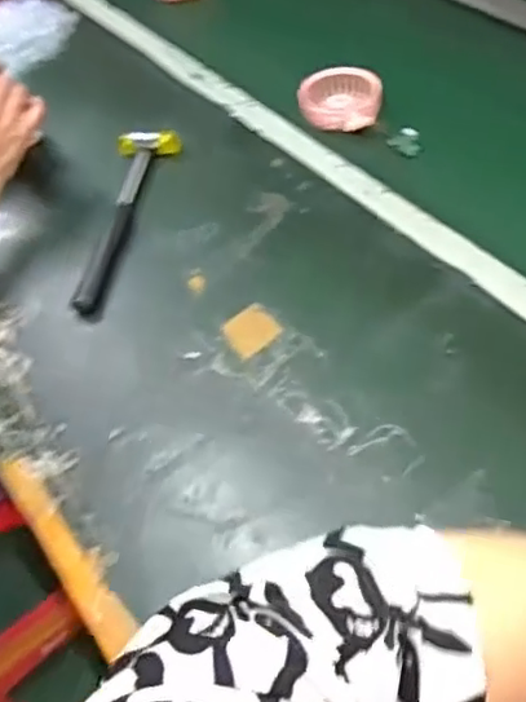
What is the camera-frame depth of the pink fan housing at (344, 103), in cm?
86.2
